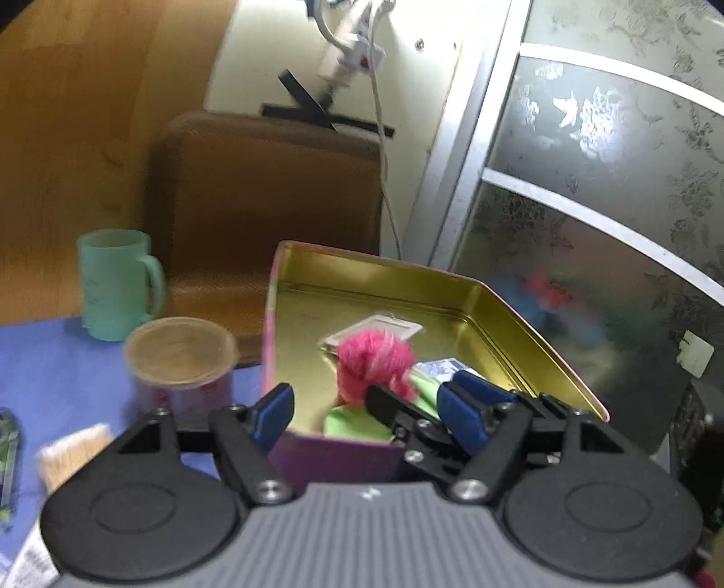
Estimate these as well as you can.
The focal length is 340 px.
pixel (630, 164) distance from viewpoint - 14.2 in.
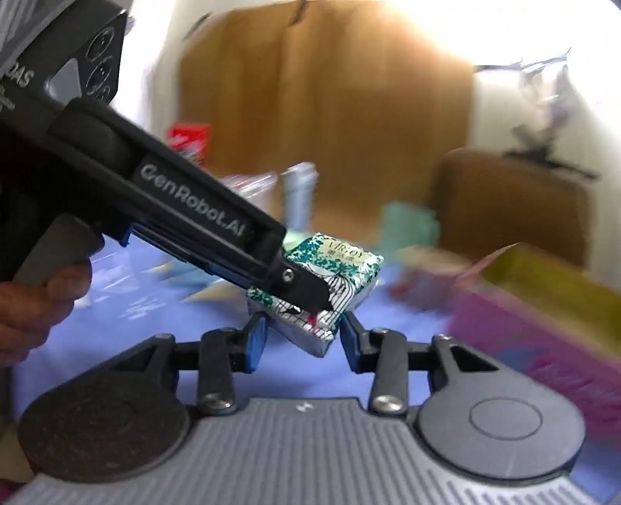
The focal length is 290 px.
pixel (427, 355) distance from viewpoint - 3.3 in.
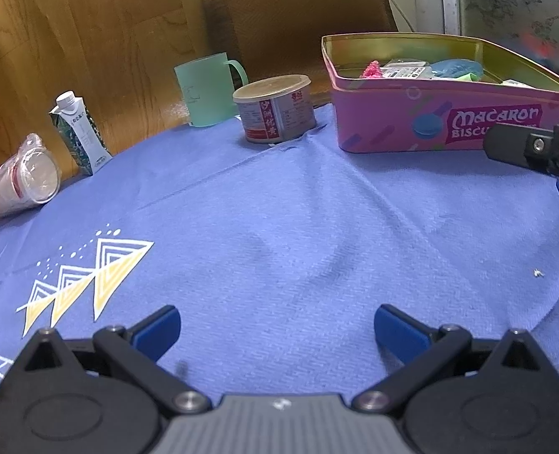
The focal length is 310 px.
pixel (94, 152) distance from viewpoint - 15.9 in.
